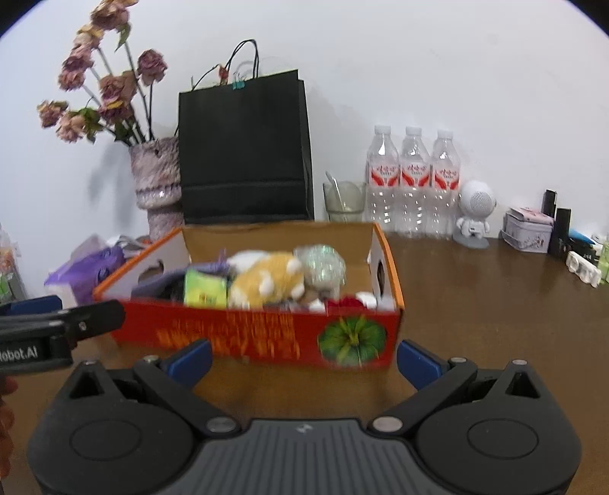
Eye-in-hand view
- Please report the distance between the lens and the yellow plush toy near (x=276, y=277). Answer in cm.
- 32.0 cm
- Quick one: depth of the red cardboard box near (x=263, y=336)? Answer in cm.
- 24.1 cm
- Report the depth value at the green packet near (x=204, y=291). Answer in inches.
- 11.1 in
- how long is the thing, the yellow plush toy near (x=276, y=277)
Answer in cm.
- 9.0 cm
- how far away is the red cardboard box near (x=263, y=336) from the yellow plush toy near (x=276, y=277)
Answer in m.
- 0.094 m
